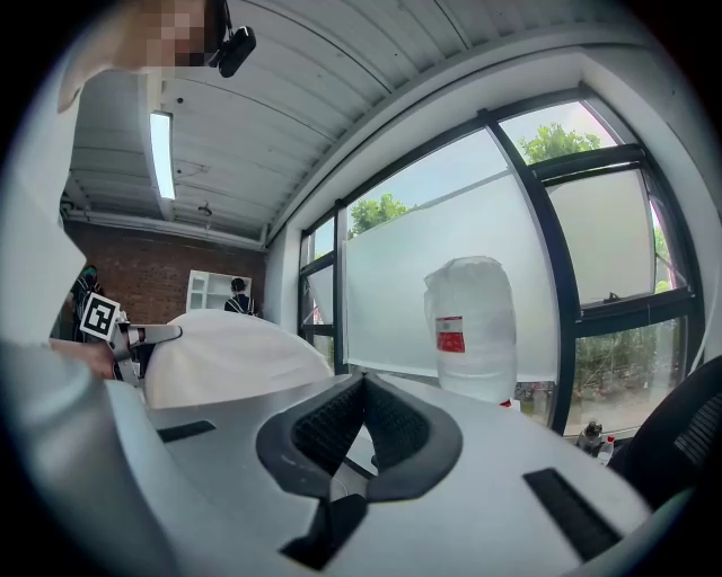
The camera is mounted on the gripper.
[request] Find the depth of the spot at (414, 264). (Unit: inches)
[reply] Approx. 48.9 inches.
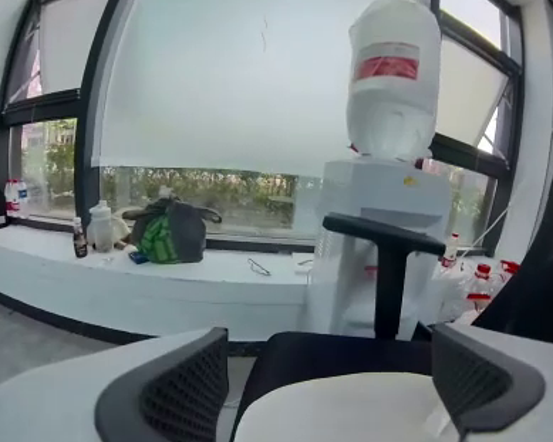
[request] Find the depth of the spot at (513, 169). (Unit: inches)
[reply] Approx. 36.6 inches.
